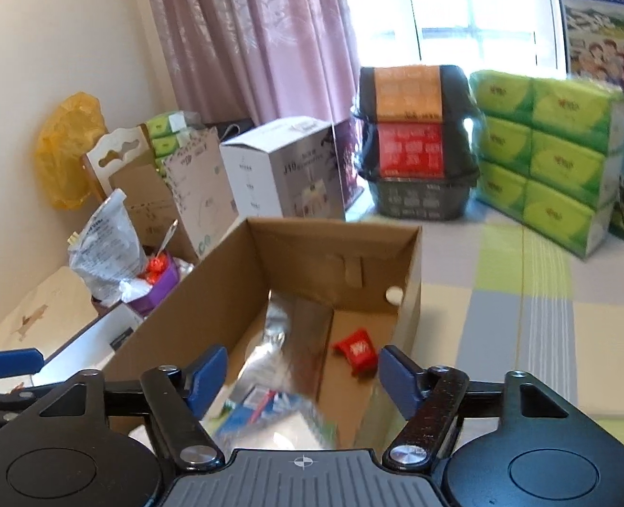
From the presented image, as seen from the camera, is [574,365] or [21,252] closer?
[574,365]

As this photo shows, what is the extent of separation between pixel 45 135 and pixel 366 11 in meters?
1.41

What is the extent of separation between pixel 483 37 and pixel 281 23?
91.7cm

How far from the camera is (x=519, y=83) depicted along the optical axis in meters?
0.42

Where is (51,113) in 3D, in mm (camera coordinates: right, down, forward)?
(-1141, -631, 1164)

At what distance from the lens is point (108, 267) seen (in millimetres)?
997

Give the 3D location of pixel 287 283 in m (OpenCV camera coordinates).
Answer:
(-0.031, 0.039, 0.453)

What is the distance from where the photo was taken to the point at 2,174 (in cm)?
100.8

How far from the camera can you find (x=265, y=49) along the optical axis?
4.478ft

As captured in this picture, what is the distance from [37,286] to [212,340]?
4.542 feet

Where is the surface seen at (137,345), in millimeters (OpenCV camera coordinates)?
(-154, 80, 279)

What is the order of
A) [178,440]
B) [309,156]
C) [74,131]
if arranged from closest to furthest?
[178,440]
[309,156]
[74,131]

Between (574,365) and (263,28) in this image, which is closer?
(574,365)

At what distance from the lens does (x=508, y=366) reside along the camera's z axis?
0.33 metres

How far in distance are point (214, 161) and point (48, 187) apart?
0.72m

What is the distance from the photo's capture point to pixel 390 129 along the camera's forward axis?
1.694 feet

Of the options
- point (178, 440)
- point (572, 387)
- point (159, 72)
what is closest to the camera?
point (178, 440)

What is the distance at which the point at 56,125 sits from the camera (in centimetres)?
107.4

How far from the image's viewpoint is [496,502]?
40mm

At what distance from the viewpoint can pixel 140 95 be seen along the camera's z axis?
1.61 m

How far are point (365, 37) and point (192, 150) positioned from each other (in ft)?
2.85

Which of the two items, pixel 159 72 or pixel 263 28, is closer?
pixel 263 28

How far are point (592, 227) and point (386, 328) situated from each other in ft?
1.13
